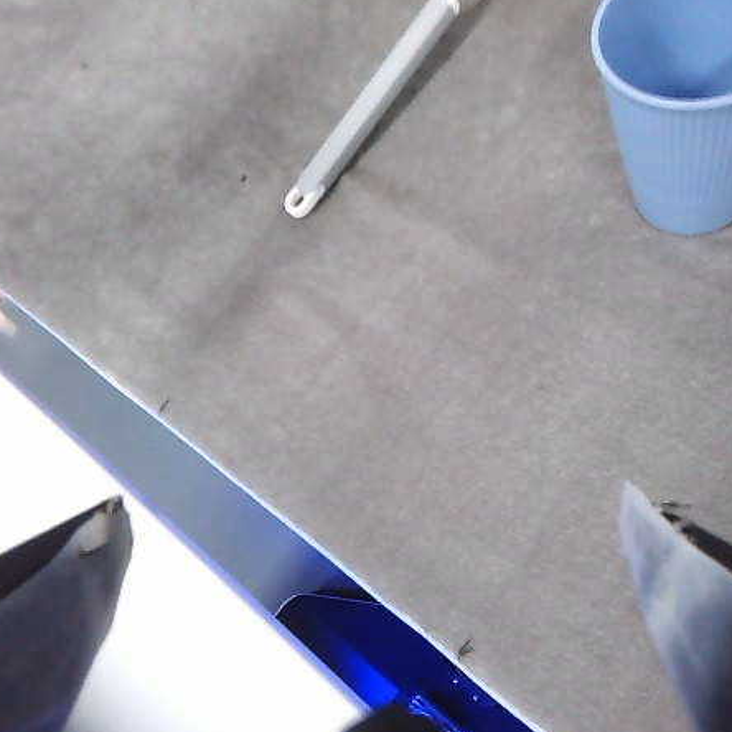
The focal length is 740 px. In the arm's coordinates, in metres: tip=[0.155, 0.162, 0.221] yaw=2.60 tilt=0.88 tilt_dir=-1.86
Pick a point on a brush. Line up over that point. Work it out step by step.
Brush: pixel (373, 104)
Spot straight below the gripper: (522, 656)
Error right in the picture: about -0.062 m
Error up in the picture: about 0.309 m
Picture right, in the arm's axes = (cos(yaw), sin(yaw)) = (cos(2.60), sin(2.60)) = (-0.857, 0.516)
Picture up, in the arm's axes = (-sin(yaw), cos(yaw)) = (-0.516, -0.857)
Move = error right * picture right + error up * picture up = -0.062 * (-0.857, 0.516) + 0.309 * (-0.516, -0.857) = (-0.106, -0.297) m
Target = tip + move = (0.155, 0.162) + (-0.106, -0.297) = (0.049, -0.135) m
Distance to move = sqrt((-0.106)^2 + (-0.297)^2) = 0.315 m
Lined up before the move (within 0.02 m)? 0.315 >= 0.02, so no
